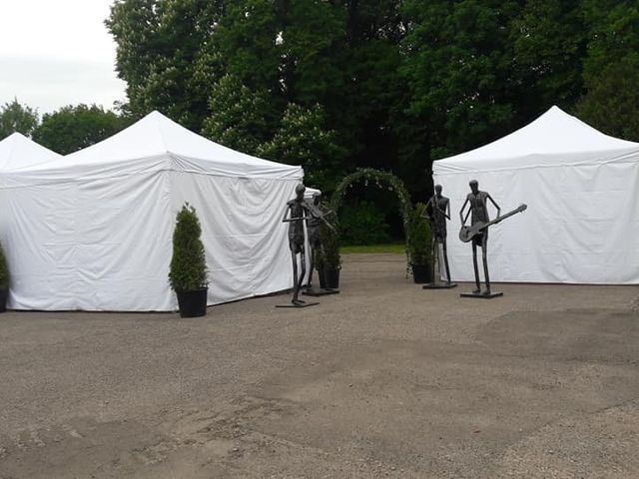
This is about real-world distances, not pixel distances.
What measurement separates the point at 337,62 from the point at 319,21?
2478 millimetres

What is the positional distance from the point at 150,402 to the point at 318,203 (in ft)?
25.7

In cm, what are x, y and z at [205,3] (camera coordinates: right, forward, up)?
(-487, 2855, 1007)

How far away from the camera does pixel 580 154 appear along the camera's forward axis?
485 inches

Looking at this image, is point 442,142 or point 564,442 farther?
point 442,142

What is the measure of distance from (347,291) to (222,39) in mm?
16835

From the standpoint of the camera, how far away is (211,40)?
27.7 m

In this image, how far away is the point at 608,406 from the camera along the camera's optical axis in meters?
4.85

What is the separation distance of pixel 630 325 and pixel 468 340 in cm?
211

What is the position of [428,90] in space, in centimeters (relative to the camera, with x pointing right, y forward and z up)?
(437, 2677, 597)

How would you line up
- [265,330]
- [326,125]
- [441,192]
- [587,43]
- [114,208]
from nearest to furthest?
[265,330]
[114,208]
[441,192]
[587,43]
[326,125]

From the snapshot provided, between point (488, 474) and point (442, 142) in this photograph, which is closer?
point (488, 474)

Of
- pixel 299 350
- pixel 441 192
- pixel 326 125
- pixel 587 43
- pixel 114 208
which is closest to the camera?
pixel 299 350

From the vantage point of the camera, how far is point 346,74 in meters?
28.8

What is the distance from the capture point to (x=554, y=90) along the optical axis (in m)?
24.4

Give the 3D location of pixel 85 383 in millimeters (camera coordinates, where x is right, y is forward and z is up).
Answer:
(-2163, 6188, -1333)

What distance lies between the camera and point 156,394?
5680 millimetres

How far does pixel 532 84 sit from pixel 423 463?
24684 mm

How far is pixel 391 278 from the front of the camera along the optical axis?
15.1 meters

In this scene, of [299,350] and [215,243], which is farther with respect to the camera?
[215,243]

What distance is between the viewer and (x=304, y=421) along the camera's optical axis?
4762 mm

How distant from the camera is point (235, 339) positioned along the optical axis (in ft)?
26.3

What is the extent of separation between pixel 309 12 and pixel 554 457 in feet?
81.7
